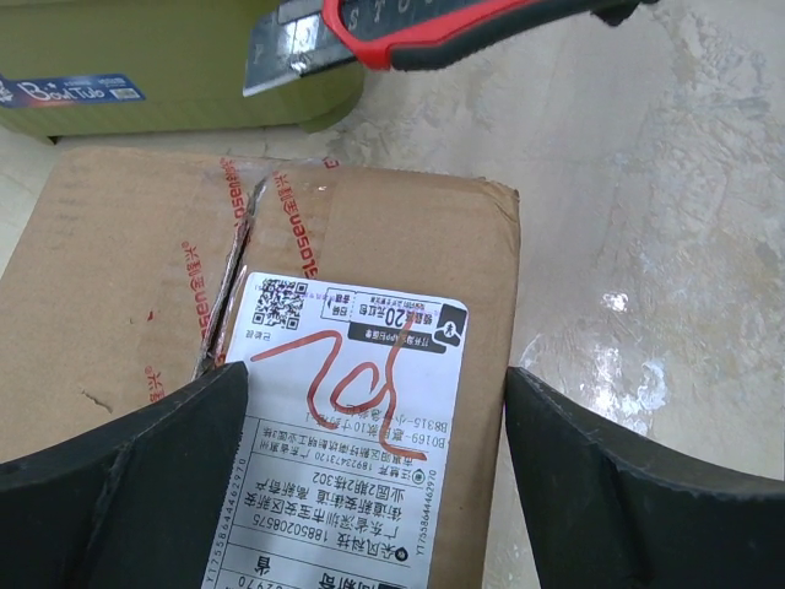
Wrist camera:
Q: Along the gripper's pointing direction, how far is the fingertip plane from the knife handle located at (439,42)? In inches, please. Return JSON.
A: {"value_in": 2.0}
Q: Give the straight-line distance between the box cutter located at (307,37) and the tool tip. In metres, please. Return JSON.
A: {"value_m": 0.099}
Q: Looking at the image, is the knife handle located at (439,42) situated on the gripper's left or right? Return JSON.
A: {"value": "right"}
